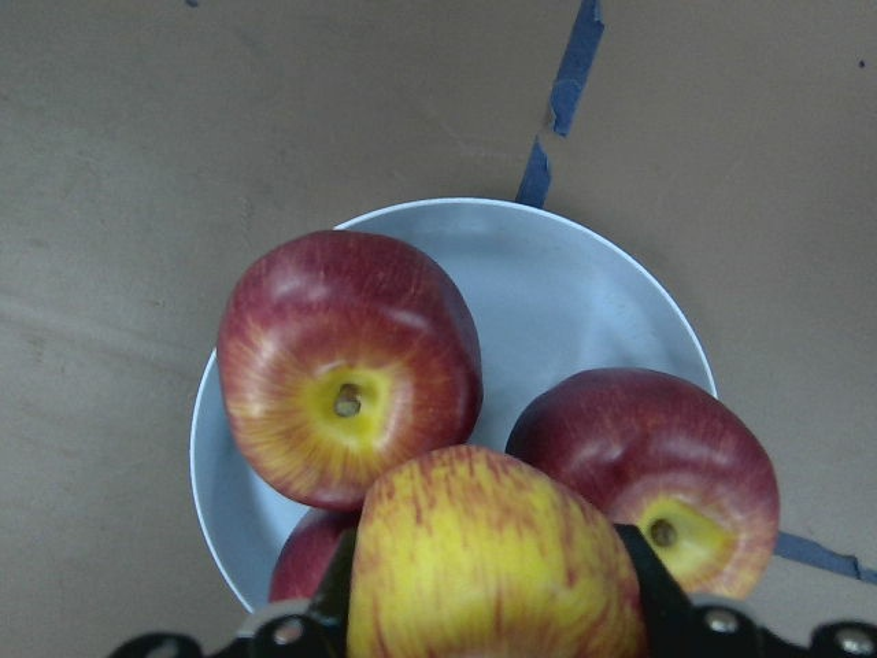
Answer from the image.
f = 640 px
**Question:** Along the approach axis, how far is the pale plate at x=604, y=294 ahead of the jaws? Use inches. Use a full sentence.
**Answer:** To be level with the pale plate at x=604, y=294, the gripper must still advance 2.4 in.

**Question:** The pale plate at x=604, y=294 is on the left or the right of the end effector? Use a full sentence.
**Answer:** With the gripper as reference, the pale plate at x=604, y=294 sits to the right.

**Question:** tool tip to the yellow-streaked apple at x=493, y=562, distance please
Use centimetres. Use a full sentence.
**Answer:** The distance from the fingertips to the yellow-streaked apple at x=493, y=562 is 5.8 cm.

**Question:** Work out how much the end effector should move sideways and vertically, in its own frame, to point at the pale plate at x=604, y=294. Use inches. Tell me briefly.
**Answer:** It's 1.7 in right and 2.5 in up.

